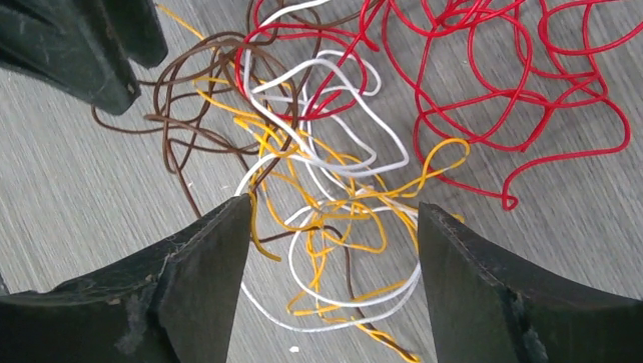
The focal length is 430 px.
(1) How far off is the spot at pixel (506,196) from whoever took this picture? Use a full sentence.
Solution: In this image, the depth of the spot at pixel (506,196) is roughly 20.0 cm.
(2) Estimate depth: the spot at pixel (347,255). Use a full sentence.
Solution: From the lens, the spot at pixel (347,255) is about 23.7 cm away.
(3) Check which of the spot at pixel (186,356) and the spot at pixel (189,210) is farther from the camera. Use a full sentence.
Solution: When the spot at pixel (186,356) and the spot at pixel (189,210) are compared by camera distance, the farther is the spot at pixel (189,210).
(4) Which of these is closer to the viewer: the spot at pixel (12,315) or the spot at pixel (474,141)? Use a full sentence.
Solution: Out of the spot at pixel (12,315) and the spot at pixel (474,141), closest to the camera is the spot at pixel (12,315).
